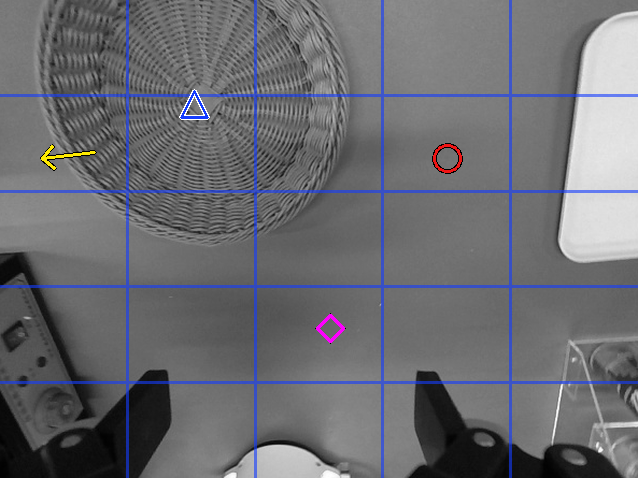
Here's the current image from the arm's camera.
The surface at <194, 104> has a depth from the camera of 0.444 m.
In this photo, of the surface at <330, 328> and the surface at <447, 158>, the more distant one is the surface at <330, 328>.
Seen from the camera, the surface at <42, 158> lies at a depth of 0.483 m.
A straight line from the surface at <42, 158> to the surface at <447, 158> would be 0.460 m long.
